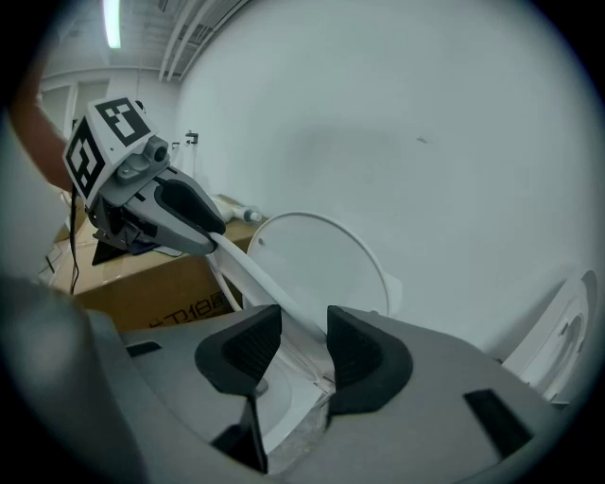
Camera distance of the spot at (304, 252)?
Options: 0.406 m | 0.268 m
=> 0.268 m
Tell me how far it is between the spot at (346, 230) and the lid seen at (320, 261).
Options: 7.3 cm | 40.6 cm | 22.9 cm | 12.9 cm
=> 7.3 cm
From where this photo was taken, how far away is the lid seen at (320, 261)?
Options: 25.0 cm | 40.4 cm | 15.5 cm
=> 25.0 cm
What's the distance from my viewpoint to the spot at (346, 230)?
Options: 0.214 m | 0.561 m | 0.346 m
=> 0.214 m
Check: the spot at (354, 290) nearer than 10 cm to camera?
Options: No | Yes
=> No
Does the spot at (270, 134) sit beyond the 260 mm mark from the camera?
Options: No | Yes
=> Yes
